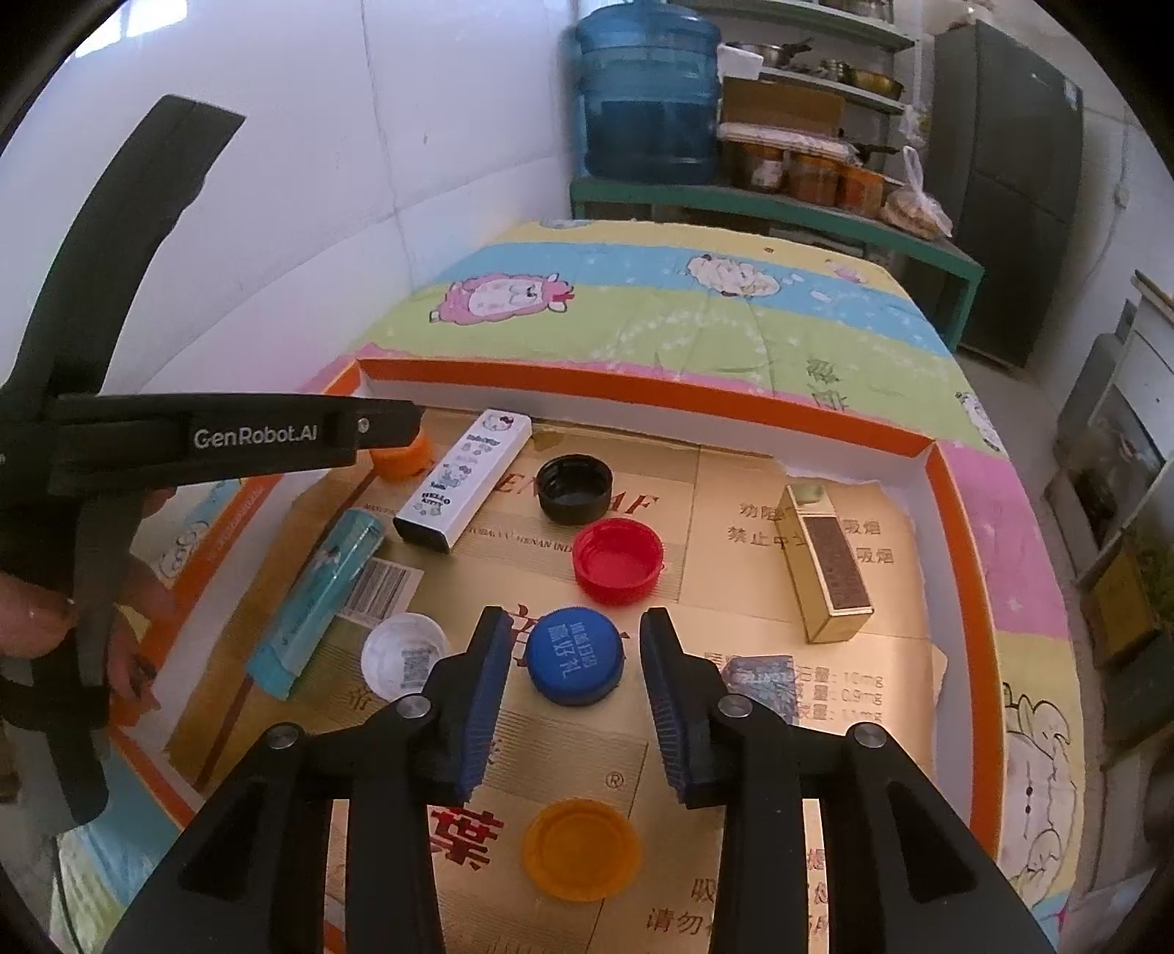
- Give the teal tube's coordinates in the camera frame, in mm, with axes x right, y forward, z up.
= (-93, 144, -37)
